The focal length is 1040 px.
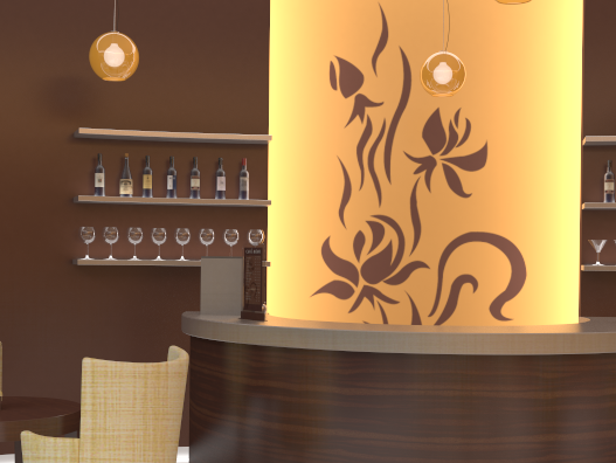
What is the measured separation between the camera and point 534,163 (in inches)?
317

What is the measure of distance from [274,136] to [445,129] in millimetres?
1337

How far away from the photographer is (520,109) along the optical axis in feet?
26.5

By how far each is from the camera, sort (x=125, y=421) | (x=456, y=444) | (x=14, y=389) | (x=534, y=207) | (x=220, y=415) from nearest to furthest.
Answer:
(x=125, y=421)
(x=456, y=444)
(x=220, y=415)
(x=14, y=389)
(x=534, y=207)

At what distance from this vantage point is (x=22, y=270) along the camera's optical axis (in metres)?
6.90

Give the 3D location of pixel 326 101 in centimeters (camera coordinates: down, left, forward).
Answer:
(-102, -14, 815)

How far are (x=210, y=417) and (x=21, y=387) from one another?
1.95 meters

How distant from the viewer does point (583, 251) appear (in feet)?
23.9

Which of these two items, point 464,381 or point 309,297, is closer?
point 464,381

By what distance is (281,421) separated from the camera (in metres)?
5.10

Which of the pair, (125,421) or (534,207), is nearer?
(125,421)

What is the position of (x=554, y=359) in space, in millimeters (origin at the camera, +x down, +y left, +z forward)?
(604, -1161, 4906)

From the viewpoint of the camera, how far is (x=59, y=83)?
702cm

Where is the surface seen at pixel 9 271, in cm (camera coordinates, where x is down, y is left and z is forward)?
(27, 199, 686)

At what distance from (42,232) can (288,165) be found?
6.87ft

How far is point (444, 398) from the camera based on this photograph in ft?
15.8

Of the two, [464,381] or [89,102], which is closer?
[464,381]

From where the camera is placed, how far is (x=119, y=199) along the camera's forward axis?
6899 mm

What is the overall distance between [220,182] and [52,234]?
1.20 m

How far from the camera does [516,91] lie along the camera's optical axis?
8078 millimetres

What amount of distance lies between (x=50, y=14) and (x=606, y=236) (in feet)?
13.4

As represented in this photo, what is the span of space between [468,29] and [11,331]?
4111 millimetres

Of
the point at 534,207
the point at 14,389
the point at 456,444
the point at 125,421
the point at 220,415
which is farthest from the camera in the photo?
the point at 534,207
